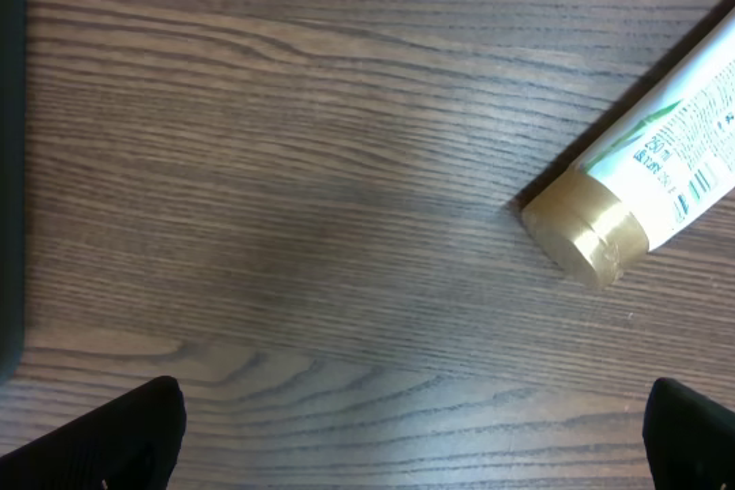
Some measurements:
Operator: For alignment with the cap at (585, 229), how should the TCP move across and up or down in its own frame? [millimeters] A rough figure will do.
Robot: right: 69, then up: 3
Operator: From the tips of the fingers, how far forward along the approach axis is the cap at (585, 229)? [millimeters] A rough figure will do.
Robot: 85
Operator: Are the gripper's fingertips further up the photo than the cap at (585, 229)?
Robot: no
